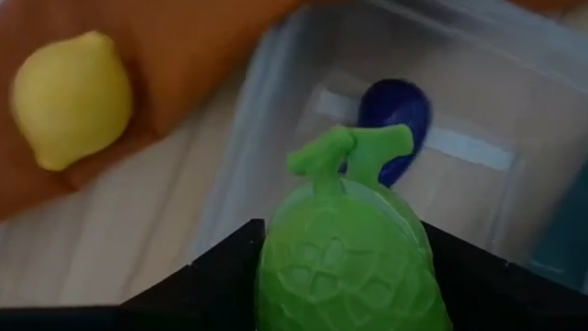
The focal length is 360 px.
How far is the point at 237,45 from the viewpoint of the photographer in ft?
0.406

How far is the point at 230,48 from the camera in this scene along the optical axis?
12.5 centimetres

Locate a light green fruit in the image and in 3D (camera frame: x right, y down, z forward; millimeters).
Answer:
(352, 267), at (12, 20, 70)

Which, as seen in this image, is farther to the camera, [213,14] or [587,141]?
[587,141]

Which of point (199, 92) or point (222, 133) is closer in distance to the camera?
point (199, 92)

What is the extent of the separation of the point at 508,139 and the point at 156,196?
0.637ft

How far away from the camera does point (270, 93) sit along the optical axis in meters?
0.127

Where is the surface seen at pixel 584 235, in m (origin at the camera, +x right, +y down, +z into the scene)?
(0.137, 0.033, 0.159)

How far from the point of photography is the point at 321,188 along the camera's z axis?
83mm

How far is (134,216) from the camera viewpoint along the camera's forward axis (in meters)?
0.182

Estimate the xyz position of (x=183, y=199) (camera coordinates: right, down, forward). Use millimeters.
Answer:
(-57, 18, 184)

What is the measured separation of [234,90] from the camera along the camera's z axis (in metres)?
0.184

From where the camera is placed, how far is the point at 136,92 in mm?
163

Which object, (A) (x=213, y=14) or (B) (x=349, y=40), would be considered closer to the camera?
(A) (x=213, y=14)

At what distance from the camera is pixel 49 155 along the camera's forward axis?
0.507 feet

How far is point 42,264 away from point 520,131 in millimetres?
266

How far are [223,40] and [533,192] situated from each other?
0.187m

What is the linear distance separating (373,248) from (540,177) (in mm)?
177
